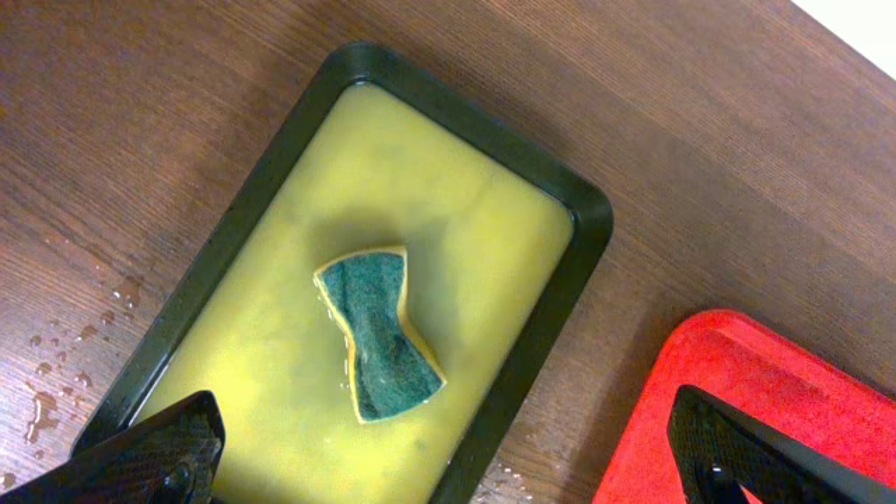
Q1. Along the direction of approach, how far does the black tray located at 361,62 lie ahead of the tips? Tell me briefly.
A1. About 21.2 cm, forward only.

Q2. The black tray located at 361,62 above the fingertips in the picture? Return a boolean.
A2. True.

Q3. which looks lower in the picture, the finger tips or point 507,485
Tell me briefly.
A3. Point 507,485 is lower in the picture.

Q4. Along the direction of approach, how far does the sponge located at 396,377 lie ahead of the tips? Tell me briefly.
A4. About 12.2 cm, forward only.

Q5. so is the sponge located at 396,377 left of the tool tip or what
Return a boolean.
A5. True

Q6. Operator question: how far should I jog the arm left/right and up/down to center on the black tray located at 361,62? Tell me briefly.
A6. Approximately 5.0 cm left and 5.6 cm up.

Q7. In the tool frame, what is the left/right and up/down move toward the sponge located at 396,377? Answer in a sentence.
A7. The gripper should go 2.8 cm left and 9.8 cm down.

